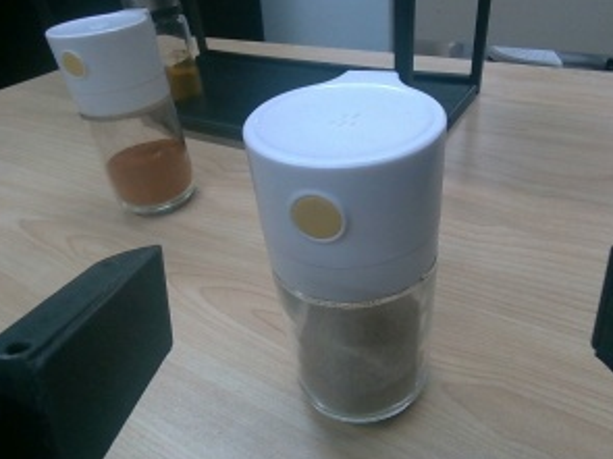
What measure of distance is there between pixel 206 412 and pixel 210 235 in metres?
0.142

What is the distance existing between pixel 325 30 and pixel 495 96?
1566 millimetres

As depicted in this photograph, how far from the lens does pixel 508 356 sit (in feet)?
0.709

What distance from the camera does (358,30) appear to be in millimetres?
1800

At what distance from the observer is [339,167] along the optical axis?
11.1cm

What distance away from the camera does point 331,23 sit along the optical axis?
1.847m

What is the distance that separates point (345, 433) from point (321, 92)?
145 millimetres

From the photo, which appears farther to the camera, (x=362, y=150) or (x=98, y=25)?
(x=98, y=25)

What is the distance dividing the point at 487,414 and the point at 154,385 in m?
0.163

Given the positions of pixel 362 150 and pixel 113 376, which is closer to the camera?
pixel 113 376

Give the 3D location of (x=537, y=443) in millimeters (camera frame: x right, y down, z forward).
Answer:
(96, 89, 181)

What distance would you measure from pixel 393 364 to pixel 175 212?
0.247 metres

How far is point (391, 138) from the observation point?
0.118m

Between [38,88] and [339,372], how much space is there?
683mm

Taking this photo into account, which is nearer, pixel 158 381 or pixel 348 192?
pixel 348 192

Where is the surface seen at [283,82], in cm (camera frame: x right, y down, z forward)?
(-2.7, -18.0, 55.6)

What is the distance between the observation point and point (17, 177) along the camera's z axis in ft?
1.461

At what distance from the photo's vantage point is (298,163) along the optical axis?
11.3 centimetres

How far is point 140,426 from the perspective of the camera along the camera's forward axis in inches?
8.64

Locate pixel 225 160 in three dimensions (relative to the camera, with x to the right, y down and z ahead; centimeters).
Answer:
(-7.4, -6.4, 42.8)

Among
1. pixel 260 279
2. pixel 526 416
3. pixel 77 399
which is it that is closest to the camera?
pixel 77 399

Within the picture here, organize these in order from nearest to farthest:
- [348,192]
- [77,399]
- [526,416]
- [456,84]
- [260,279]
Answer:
[77,399] < [348,192] < [526,416] < [260,279] < [456,84]

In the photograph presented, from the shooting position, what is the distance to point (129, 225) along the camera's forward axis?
35.7cm
